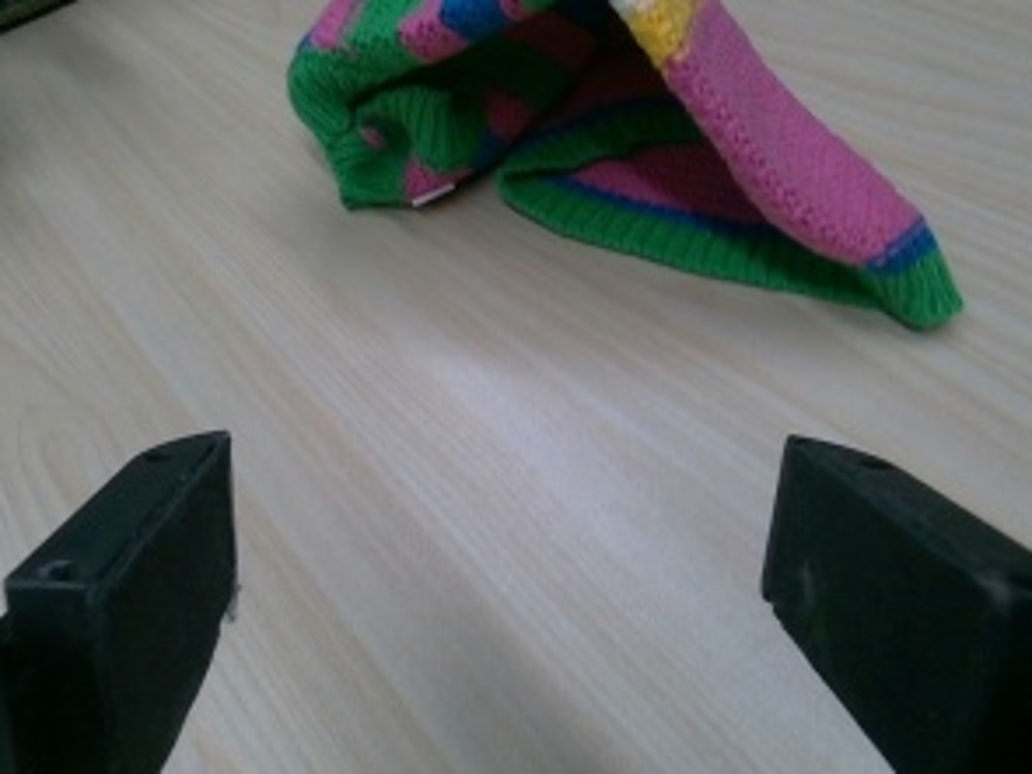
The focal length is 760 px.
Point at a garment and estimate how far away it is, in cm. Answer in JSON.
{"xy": [631, 134], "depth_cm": 24.6}
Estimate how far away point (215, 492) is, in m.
0.088
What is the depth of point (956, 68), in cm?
24.7
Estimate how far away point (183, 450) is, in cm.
9.0
